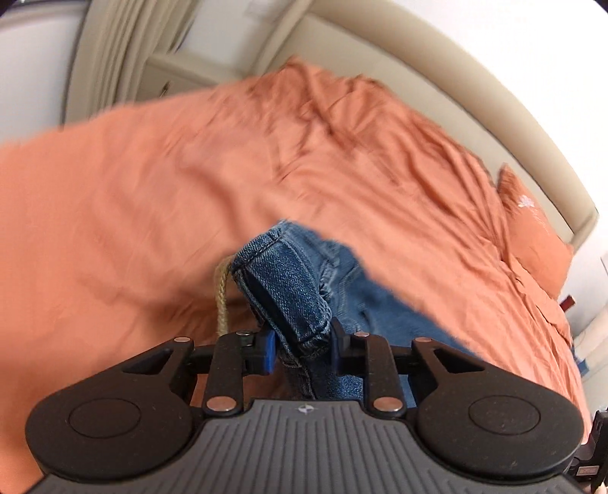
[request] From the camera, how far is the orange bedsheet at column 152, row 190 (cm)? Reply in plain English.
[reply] The range from the camera to the orange bedsheet at column 152, row 190 is 26.6 centimetres.
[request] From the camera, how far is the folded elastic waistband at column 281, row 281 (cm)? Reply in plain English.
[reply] The range from the camera to the folded elastic waistband at column 281, row 281 is 13.1 centimetres.
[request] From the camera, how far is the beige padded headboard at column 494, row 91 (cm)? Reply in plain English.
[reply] The range from the camera to the beige padded headboard at column 494, row 91 is 89.0 centimetres.
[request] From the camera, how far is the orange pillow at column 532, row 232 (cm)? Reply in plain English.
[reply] The range from the camera to the orange pillow at column 532, row 232 is 92.0 centimetres.
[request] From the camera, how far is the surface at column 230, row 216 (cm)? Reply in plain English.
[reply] The range from the camera to the surface at column 230, row 216 is 29.6 centimetres.
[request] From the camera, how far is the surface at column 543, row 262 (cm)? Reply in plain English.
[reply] The range from the camera to the surface at column 543, row 262 is 92.9 centimetres.
